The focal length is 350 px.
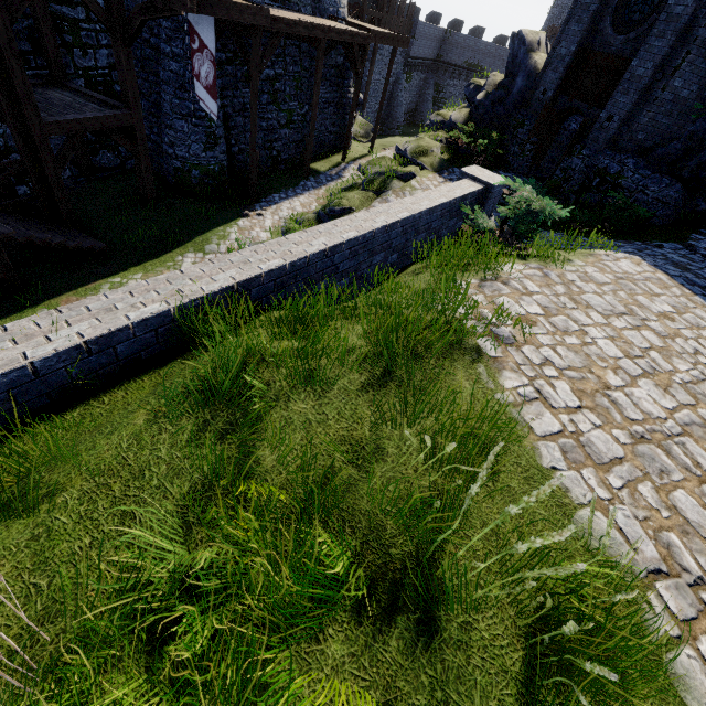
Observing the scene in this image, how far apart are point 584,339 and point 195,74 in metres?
12.7

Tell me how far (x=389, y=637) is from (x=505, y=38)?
197 feet

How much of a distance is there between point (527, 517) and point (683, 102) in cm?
1631

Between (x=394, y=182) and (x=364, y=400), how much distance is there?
42.2 ft

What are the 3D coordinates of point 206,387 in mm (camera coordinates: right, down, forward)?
(-1090, 259, 2633)

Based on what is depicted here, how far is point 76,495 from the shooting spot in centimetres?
210

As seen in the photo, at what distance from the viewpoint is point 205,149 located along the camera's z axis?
1367cm

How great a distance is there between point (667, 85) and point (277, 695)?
56.4 ft

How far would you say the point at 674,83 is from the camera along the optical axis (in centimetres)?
1112

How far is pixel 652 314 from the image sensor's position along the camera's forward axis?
5375 millimetres

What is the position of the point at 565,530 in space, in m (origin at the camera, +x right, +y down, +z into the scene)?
(0.97, 0.81, 1.61)

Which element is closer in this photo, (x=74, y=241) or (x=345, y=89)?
(x=74, y=241)

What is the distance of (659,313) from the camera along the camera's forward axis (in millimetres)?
5453

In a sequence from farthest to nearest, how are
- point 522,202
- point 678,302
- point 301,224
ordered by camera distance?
point 301,224 > point 522,202 > point 678,302

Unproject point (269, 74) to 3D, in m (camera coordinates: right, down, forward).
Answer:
(-3.65, -12.21, 15.47)

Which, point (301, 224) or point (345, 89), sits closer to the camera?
point (301, 224)

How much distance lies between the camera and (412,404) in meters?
2.95

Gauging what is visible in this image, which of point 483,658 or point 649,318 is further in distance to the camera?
point 649,318

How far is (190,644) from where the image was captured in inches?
64.0

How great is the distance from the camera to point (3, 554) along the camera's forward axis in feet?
6.03

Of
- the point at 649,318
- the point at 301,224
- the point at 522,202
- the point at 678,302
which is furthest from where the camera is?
the point at 301,224

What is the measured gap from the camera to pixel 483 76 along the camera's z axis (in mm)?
41625

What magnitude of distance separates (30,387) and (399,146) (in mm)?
17674
